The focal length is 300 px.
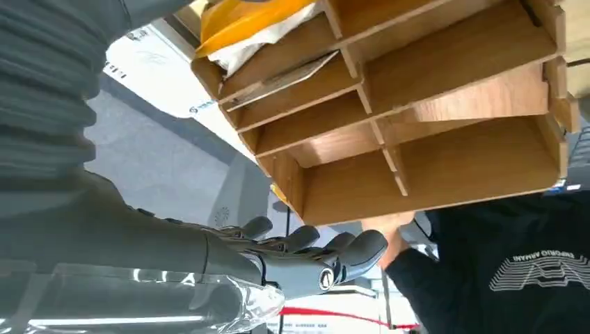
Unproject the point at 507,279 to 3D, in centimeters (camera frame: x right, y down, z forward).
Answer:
(44.1, 22.9, 62.0)

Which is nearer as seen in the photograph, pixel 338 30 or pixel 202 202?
pixel 338 30

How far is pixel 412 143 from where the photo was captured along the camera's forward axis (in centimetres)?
24.5

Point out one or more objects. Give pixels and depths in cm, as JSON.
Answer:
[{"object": "thin flat card", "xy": [278, 83], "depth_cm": 18.3}]

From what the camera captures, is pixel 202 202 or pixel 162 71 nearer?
pixel 162 71

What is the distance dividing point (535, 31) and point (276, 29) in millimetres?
141

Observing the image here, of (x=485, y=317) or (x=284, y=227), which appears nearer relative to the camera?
(x=485, y=317)

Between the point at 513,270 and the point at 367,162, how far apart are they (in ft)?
1.892

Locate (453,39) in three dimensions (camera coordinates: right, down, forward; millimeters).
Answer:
(96, -79, 182)

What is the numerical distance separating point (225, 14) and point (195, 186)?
2.308 meters

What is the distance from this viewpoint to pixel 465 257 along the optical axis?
0.689 m

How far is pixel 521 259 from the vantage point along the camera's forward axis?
2.051 ft

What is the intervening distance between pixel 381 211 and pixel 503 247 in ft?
1.933

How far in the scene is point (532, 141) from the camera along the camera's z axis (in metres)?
0.201

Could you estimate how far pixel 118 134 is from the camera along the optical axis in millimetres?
1801

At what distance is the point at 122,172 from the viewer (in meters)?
2.197

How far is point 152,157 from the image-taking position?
6.621 ft

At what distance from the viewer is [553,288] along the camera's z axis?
574 millimetres
